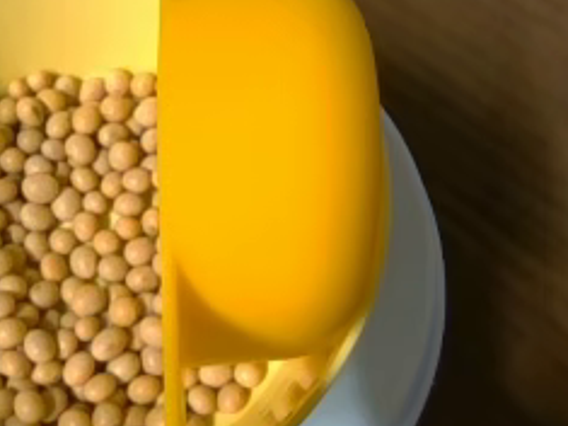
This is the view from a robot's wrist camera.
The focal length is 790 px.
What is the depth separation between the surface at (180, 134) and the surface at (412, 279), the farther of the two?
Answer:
roughly 0.081 m
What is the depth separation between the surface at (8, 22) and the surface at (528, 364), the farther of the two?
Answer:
roughly 0.042 m
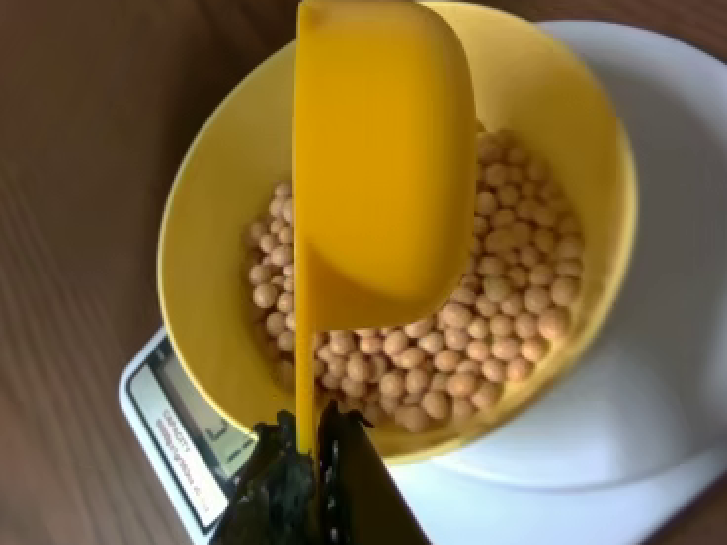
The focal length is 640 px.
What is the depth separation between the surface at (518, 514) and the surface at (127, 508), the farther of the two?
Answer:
roughly 0.066 m
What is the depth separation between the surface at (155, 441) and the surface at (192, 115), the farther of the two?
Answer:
roughly 0.071 m
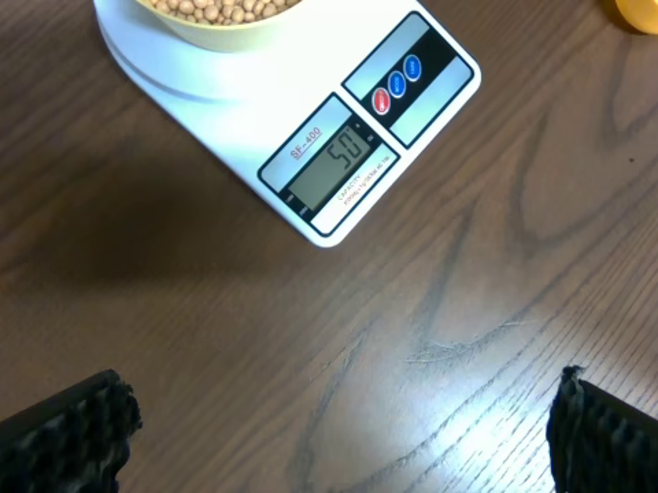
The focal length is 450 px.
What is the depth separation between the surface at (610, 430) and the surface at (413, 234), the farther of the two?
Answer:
roughly 0.201 m
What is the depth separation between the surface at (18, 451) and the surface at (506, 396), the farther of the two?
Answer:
roughly 0.204 m
